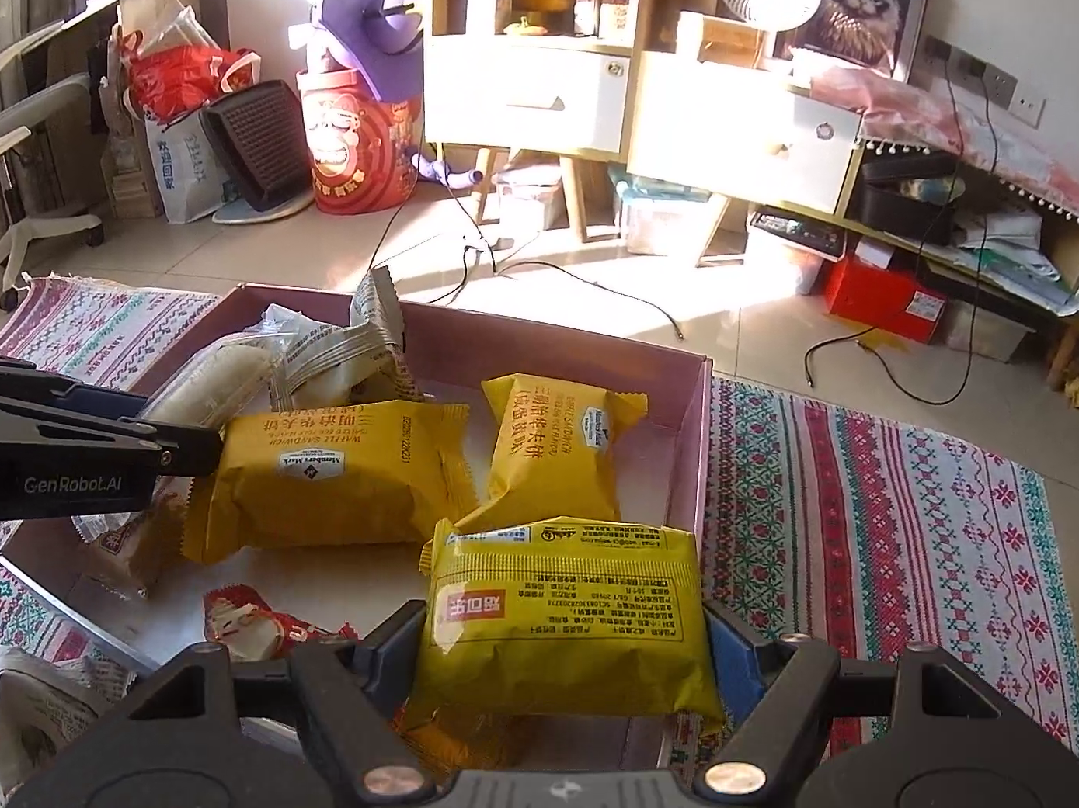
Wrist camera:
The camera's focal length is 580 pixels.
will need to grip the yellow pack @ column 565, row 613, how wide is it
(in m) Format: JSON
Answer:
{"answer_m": 0.059}
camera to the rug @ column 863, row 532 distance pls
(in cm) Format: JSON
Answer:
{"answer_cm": 24.3}
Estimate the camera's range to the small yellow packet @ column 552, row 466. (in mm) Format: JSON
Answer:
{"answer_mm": 184}
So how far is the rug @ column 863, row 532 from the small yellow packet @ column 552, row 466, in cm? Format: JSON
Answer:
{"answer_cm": 15.7}
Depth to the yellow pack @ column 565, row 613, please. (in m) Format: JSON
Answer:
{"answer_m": 0.117}
